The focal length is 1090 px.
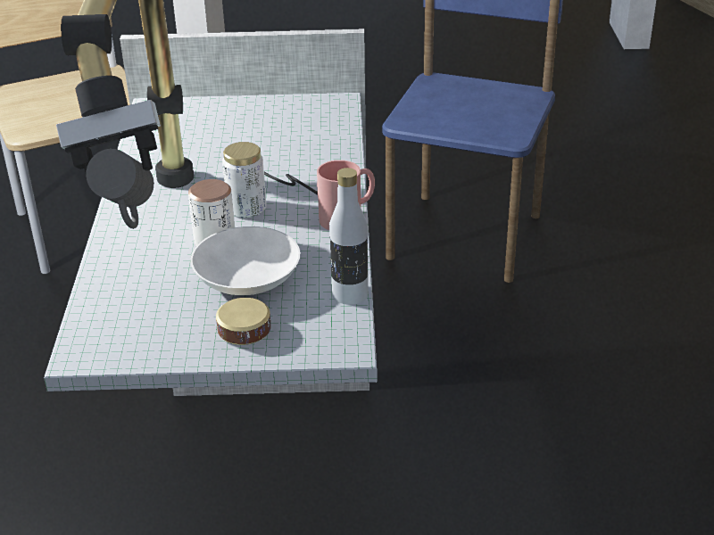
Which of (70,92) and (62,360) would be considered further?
(70,92)

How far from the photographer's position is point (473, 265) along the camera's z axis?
11.155 ft

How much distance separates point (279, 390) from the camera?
292.4 cm

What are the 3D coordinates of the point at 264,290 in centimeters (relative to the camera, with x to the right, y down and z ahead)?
(-15.0, 3.7, 177.4)

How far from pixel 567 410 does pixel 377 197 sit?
1181mm

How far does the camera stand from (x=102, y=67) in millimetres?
1506

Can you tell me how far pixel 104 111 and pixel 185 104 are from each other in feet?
2.958

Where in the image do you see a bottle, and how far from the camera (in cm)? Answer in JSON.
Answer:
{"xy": [349, 243], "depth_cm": 171.8}

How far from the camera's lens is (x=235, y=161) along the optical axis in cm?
193.9

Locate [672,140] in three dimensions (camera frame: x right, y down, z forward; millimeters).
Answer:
(1164, -469, 4035)

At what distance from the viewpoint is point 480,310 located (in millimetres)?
3209

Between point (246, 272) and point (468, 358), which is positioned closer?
point (246, 272)

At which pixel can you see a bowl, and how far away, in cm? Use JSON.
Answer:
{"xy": [245, 259], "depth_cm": 188.8}

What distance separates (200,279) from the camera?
179.3cm

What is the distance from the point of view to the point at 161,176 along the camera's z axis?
2090 mm

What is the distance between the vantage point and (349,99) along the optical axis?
2.399 m

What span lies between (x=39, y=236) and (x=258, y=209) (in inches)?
60.66

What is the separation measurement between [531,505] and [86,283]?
49.63 inches

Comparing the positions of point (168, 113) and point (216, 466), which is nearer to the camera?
point (168, 113)
